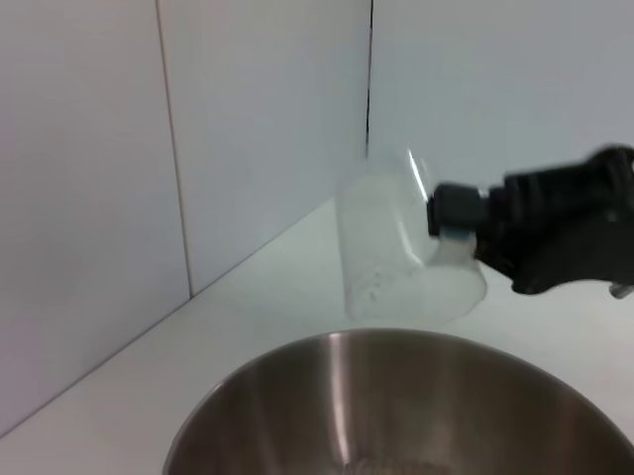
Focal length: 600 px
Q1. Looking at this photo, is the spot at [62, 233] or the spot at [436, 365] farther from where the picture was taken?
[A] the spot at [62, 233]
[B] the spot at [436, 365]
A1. [A] the spot at [62, 233]

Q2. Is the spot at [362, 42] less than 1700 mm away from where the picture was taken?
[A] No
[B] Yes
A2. [B] Yes

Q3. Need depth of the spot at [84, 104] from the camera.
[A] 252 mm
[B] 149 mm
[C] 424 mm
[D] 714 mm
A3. [C] 424 mm

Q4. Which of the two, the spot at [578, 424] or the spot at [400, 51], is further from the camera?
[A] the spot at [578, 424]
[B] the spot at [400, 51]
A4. [B] the spot at [400, 51]

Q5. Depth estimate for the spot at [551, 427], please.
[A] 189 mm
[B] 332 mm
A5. [B] 332 mm

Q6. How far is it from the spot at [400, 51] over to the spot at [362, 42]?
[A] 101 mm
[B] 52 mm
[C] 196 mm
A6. [B] 52 mm

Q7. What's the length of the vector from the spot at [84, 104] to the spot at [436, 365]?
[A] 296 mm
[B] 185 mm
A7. [A] 296 mm

